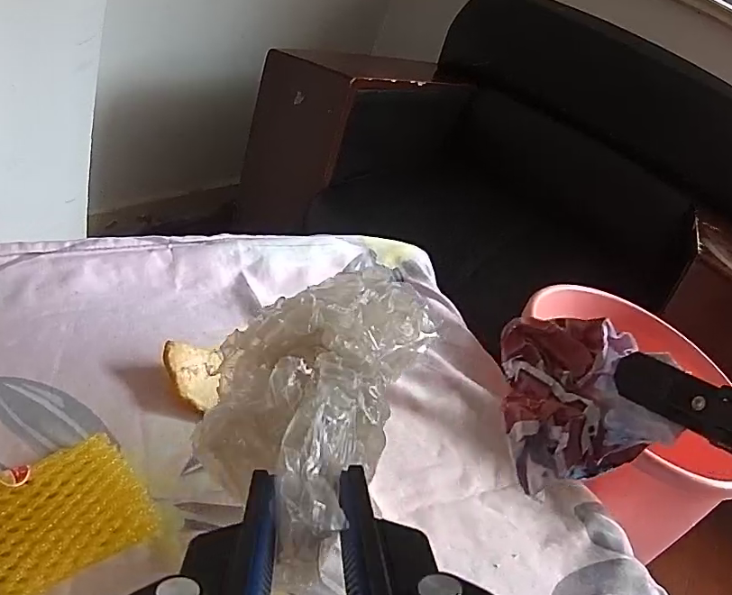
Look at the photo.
<question>How far away does point x=206, y=64 sit from the point where this was shot? [mm] Leave out the unit.</question>
<answer>1192</answer>
<question>I'm trying to figure out if point x=498, y=330 or point x=285, y=176 is closer to the camera. Which?</question>
<answer>point x=498, y=330</answer>
<question>How far apart, point to point, are point x=81, y=371 and point x=344, y=128? [mm] Leave out the unit.</question>
<answer>670</answer>
<question>I'm trying to tell which is farther from the camera, point x=557, y=165 or point x=344, y=128.</question>
<answer>point x=557, y=165</answer>
